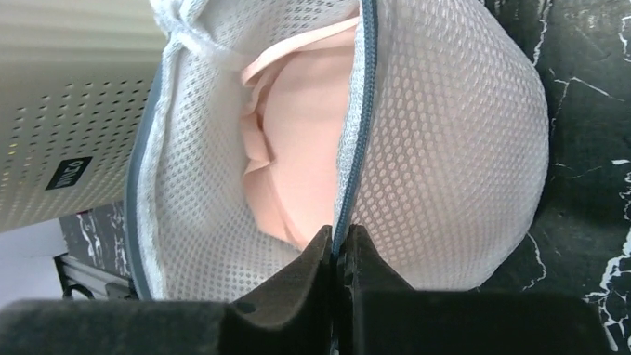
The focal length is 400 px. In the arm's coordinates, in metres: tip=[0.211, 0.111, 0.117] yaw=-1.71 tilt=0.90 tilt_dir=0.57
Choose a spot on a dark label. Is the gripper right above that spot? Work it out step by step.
Dark label: at (68, 175)
Spot straight below the gripper: (460, 180)
Gap right in the image ≈ -0.283 m
Gap up in the image ≈ -0.017 m
Image right, in the arm's axes = (cos(yaw), sin(yaw)) = (cos(-1.71), sin(-1.71)) = (-0.139, -0.990)
Image up, in the arm's axes = (-sin(yaw), cos(yaw)) = (0.990, -0.139)
Move = gap right × image right + gap up × image up = -0.283 × (-0.139, -0.990) + (-0.017) × (0.990, -0.139) = (0.023, 0.283) m
Target = tip + move = (0.211, 0.111) + (0.023, 0.283) = (0.234, 0.394) m
Length of the move = √(0.023² + 0.283²) = 0.284 m
Lined up (within 0.02 m)? 0.284 ≥ 0.02, so no
